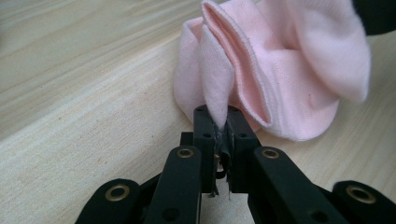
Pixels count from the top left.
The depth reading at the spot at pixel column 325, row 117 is 10 cm.
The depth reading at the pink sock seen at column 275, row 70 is 10 cm.
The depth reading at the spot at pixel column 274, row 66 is 10 cm.
